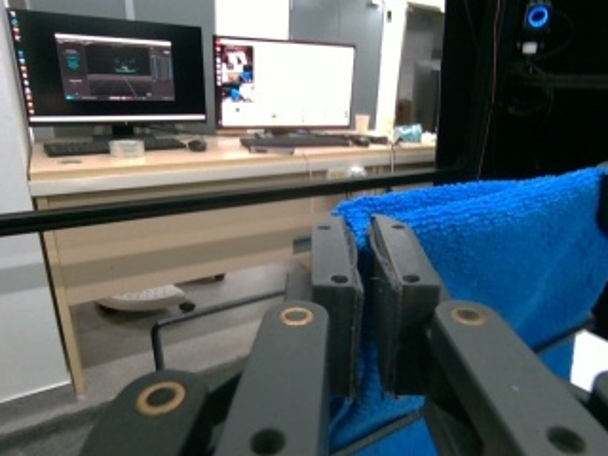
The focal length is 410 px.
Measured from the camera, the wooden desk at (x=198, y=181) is 4.2 feet away.
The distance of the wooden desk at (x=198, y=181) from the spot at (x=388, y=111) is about 13.6 feet.
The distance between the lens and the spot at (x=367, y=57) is 15.2 feet.
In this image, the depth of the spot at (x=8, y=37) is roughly 4.1 feet.
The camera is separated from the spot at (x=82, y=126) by 4.9 feet.
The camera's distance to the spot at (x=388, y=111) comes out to 16.3 feet.
